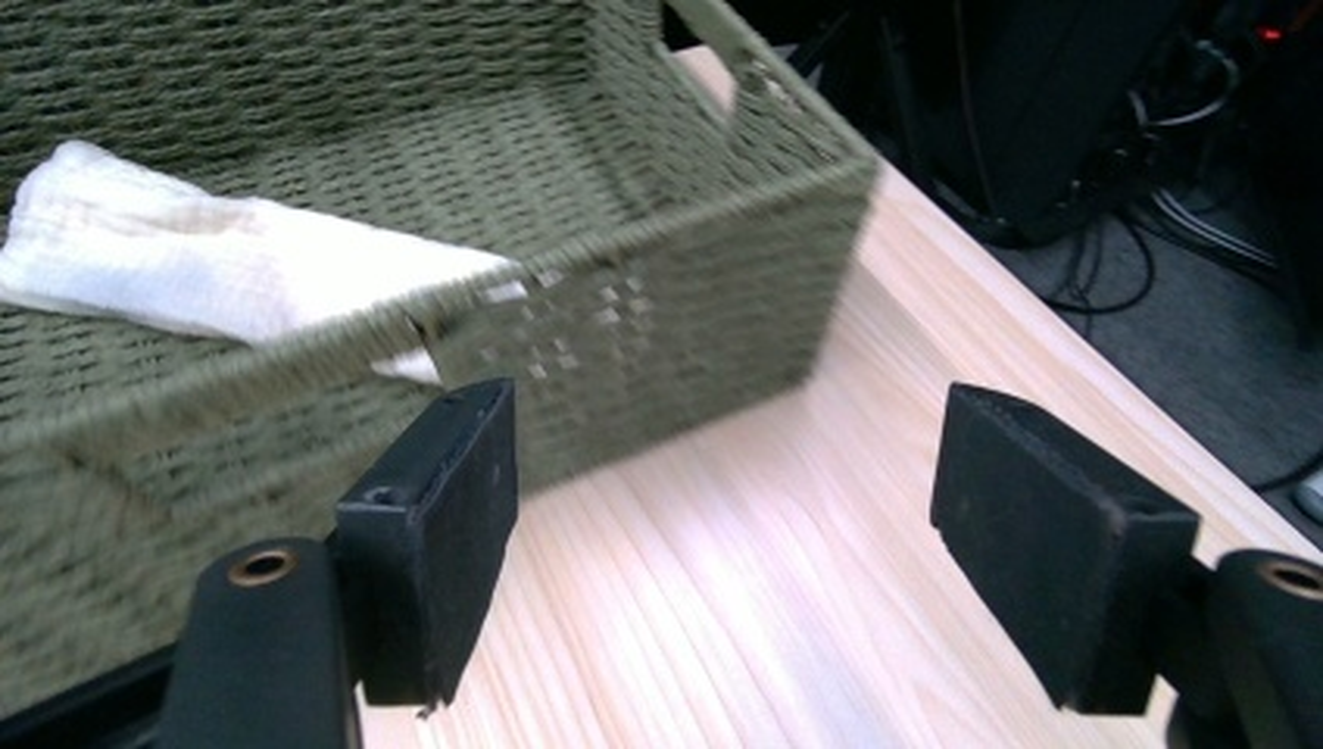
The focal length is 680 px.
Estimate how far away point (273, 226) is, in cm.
31.4
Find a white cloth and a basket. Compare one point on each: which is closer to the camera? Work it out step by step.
White cloth: pixel (154, 254), depth ≈ 30.1 cm
Basket: pixel (497, 126), depth ≈ 40.5 cm
Compare the depths: 30.1 < 40.5
Answer: white cloth
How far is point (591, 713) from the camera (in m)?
0.23
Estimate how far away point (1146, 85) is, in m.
1.15
